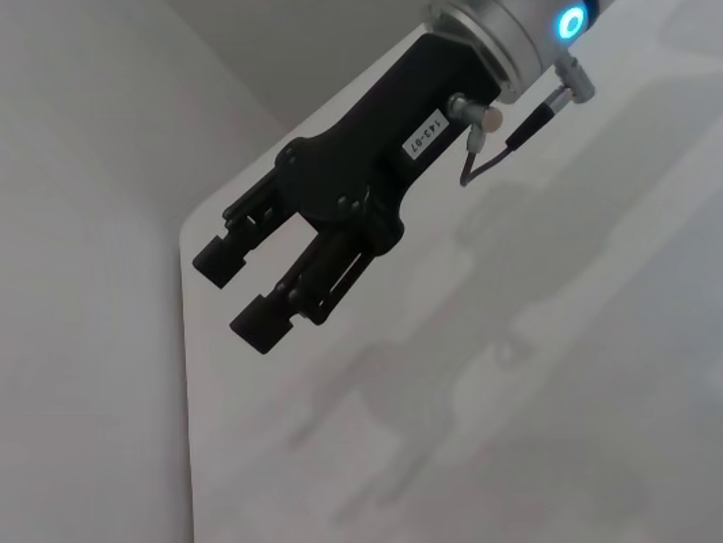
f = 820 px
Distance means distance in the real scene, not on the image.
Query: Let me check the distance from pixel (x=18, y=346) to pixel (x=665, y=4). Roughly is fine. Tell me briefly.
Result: 16in
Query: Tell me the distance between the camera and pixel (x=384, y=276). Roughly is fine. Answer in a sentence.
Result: I'd say 20in.
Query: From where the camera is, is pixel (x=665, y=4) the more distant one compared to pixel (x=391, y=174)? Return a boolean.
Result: true
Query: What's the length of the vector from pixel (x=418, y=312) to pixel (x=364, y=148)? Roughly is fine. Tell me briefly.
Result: Looks like 8in.
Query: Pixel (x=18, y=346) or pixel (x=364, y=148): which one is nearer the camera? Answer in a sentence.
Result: Pixel (x=364, y=148) is nearer.
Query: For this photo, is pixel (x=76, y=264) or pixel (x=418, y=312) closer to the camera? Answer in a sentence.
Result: The closer one is pixel (x=418, y=312).
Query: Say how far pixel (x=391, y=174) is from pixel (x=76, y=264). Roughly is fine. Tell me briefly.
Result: Close to 13in.
